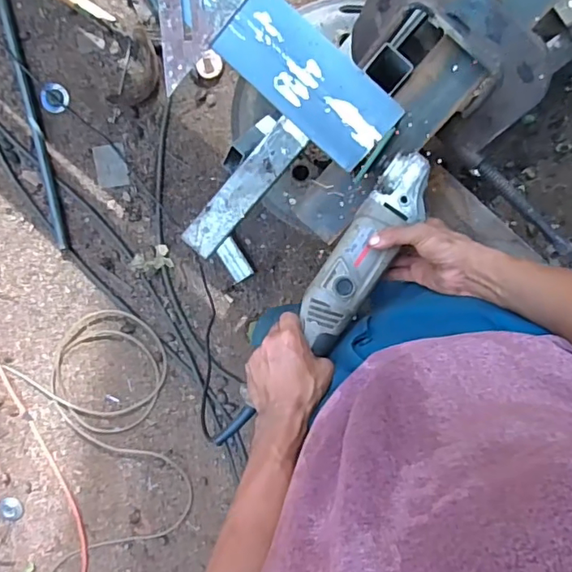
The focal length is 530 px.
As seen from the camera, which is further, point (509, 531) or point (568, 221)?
point (568, 221)

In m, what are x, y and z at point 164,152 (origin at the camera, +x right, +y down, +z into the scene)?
(-0.313, -0.347, 1.365)

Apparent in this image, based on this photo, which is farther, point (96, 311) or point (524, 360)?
point (96, 311)

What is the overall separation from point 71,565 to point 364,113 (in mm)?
1626

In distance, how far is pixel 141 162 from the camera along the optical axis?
137.1 cm

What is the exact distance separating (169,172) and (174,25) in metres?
0.763

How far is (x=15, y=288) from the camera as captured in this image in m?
1.477

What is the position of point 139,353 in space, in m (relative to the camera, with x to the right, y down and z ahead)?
(-0.403, 0.182, 1.475)

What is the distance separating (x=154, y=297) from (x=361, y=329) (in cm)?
91.2

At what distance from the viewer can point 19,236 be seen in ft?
4.721

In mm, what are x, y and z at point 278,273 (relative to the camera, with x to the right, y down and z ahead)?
(-19, -36, 1395)

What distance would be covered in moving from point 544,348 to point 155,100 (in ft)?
3.967

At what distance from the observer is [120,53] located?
4.364ft

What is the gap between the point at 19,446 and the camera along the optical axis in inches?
61.82

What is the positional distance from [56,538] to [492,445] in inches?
65.68

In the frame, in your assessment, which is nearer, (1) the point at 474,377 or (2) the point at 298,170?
(1) the point at 474,377

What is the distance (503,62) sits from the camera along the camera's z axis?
0.652m

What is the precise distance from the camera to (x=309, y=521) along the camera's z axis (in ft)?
1.032

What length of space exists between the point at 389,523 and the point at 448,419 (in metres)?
0.108

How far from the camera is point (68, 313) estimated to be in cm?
148.1

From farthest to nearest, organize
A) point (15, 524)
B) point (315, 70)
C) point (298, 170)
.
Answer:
point (15, 524), point (298, 170), point (315, 70)

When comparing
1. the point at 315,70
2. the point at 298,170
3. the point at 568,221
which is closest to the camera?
the point at 315,70

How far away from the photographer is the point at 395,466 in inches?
12.09
